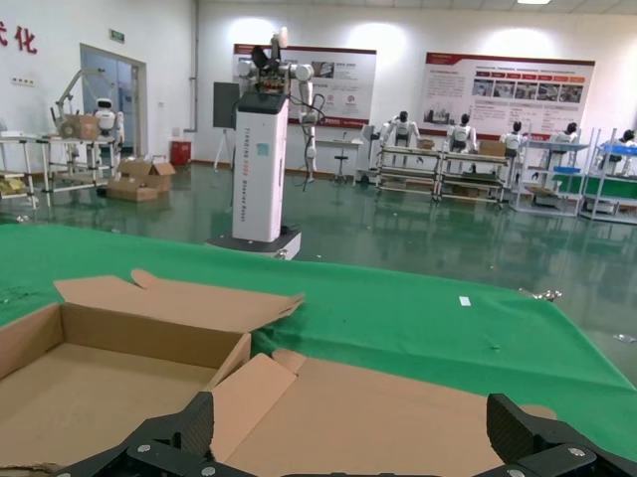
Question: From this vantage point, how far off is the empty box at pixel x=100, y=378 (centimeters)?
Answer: About 43.0 cm.

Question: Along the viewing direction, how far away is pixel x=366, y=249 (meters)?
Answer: About 3.586 m.

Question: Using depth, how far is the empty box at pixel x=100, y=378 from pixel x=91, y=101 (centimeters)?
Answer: About 617.7 cm.

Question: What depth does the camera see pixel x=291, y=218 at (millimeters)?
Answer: About 4384 mm.

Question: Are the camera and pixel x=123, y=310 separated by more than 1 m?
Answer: No.

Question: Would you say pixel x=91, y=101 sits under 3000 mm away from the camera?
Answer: No.

